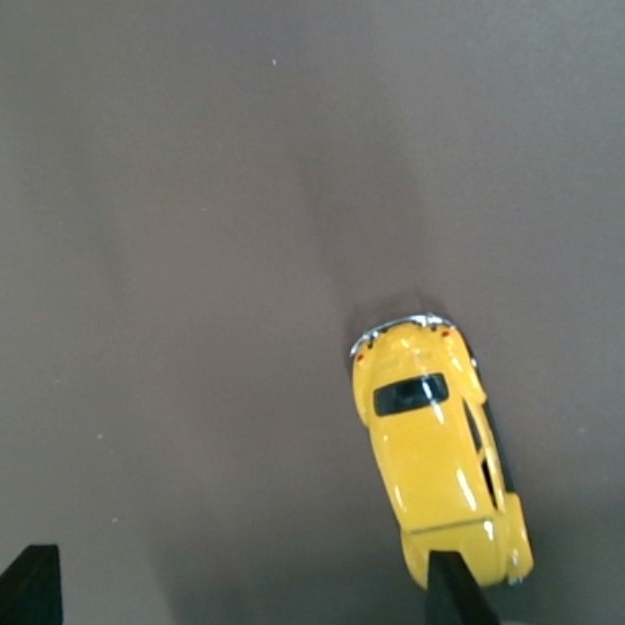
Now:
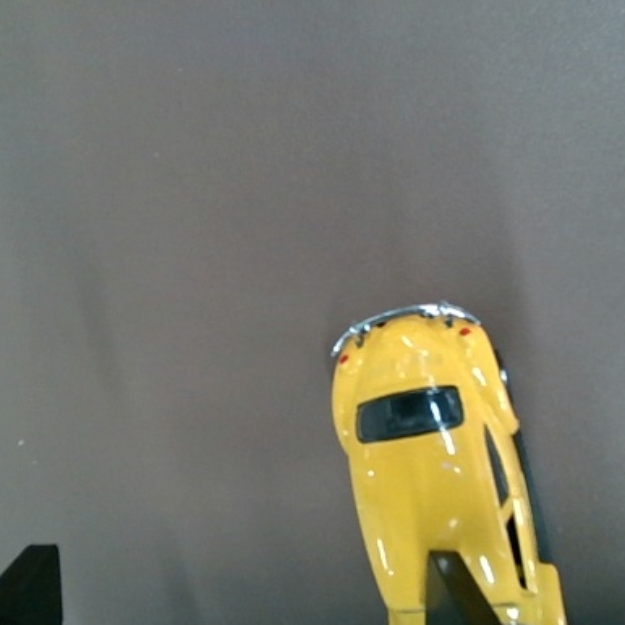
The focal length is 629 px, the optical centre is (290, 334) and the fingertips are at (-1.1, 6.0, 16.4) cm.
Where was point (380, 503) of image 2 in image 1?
[393, 459]
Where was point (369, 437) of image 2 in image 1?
[383, 413]
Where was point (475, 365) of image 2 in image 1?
[453, 356]
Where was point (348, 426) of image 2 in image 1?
[367, 405]
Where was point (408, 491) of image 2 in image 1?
[412, 449]
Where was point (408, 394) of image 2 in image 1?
[408, 381]
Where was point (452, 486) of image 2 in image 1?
[442, 443]
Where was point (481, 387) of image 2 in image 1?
[459, 372]
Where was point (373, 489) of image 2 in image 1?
[388, 449]
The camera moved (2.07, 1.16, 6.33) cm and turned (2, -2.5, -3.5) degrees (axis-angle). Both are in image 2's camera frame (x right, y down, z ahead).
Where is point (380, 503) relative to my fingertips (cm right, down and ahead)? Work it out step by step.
Same point in image 1: (393, 459)
Lens distortion: small
Without the rotation = (393, 459) rotated by (-2, 2.5, 3.5) degrees = (414, 490)
Shift in x = 414 - 380 = 34 px
Pixels from centre = 414 - 290 = 124 px
Depth = (focal length × move right - pixels from centre × move ahead) / shift = (629 × 2.07 - 124 × 6.33) / 34 = (1302.03 - 784.92) / 34 = 517.11 / 34 = 15.2 cm
Right of the camera = (x - centre x) × depth / focal length = (380 - 290) × 15.2 / 629 = 2.2 cm
Down from the camera = (y - centre y) × depth / focal length = (503 - 334) × 15.2 / 629 = 4.1 cm
Offset = (right, down, depth) - fingertips = (2.2, 4.1, 15.2) - (-1.1, 6.0, 16.4) = (3.3, -1.9, -1.2) cm
Would closing now pinch that exact spot? no
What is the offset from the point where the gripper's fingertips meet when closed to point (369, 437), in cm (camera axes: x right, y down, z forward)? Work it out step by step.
Same point in image 1: (383, 413)
Lens distortion: small
Without the rotation = (383, 413) rotated by (-2, 2.5, 3.5) degrees = (406, 443)
Shift in x = 406 - 369 = 37 px
Pixels from centre = 406 - 290 = 116 px
Depth = (focal length × move right - pixels from centre × move ahead) / shift = (629 × 2.07 - 116 × 6.33) / 37 = (1302.03 - 734.28) / 37 = 567.75 / 37 = 15.3 cm
Right of the camera = (x - centre x) × depth / focal length = (369 - 290) × 15.3 / 629 = 1.9 cm
Down from the camera = (y - centre y) × depth / focal length = (437 - 334) × 15.3 / 629 = 2.5 cm
Offset = (right, down, depth) - fingertips = (1.9, 2.5, 15.3) - (-1.1, 6.0, 16.4) = (3.0, -3.5, -1.1) cm
Would closing now pinch that exact spot? no
